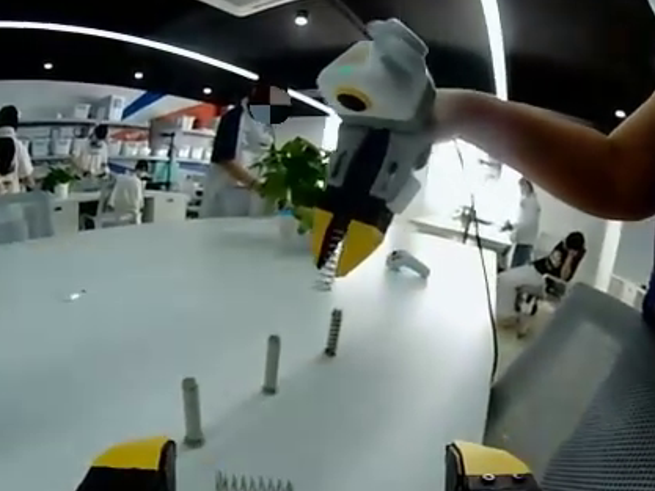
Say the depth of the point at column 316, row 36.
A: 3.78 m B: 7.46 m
A
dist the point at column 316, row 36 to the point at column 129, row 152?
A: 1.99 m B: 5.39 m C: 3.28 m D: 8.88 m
C
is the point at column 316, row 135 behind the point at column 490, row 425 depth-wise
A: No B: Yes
B
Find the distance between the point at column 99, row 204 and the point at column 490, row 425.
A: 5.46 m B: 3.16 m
B
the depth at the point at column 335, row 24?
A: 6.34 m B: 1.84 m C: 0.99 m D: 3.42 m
D
